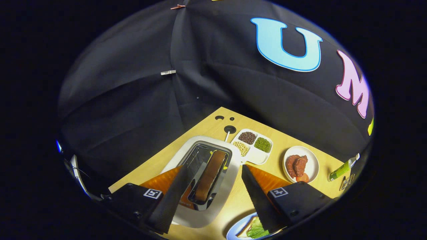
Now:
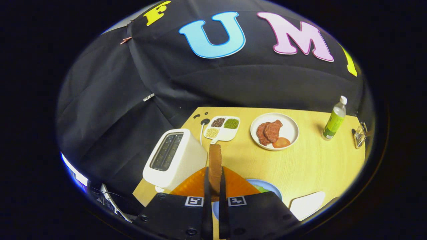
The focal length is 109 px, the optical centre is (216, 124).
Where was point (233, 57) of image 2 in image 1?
[297, 74]
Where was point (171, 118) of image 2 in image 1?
[182, 106]
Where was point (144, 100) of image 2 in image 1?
[161, 73]
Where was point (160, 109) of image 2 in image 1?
[175, 90]
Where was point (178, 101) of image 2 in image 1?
[201, 90]
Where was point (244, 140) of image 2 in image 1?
[273, 168]
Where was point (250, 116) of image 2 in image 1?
[280, 142]
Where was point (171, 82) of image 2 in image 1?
[204, 66]
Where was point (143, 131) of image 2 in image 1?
[144, 110]
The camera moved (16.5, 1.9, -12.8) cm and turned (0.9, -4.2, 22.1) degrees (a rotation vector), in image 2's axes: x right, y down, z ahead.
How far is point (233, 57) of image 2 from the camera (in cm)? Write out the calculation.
In image 1: (297, 74)
Lens distortion: too large to triangulate
Depth by eye ≈ 42.5 cm
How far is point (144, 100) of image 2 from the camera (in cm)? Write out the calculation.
In image 1: (161, 73)
Lens distortion: too large to triangulate
Depth by eye ≈ 72.0 cm
